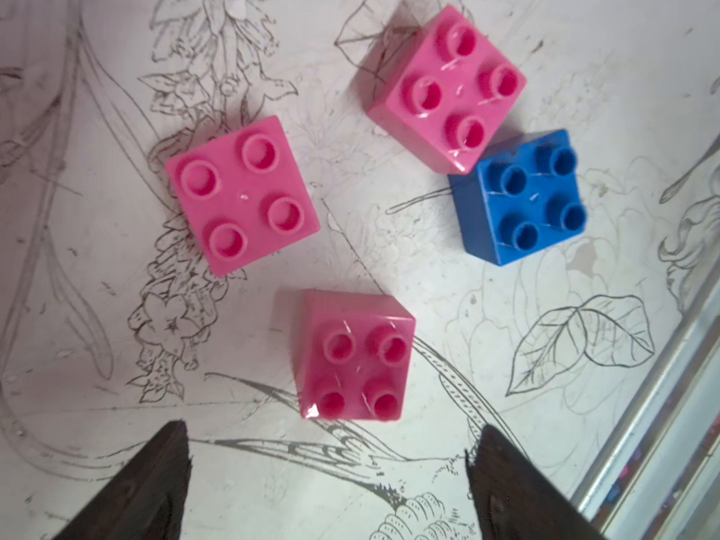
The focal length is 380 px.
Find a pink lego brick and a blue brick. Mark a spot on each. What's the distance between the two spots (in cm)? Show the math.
Pink lego brick: pixel (235, 180), depth ≈ 10.1 cm
Blue brick: pixel (516, 199), depth ≈ 11.7 cm
Difference in the image plane ≈ 8.2 cm
Depth difference = 11.7 - 10.1 = 1.6 cm
Total distance = √(difference in the image plane² + depth difference²) = √(8.2² + 1.6²) = 8.4 cm
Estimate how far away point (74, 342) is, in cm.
11.8
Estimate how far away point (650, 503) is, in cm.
16.8
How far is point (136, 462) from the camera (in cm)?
7.9
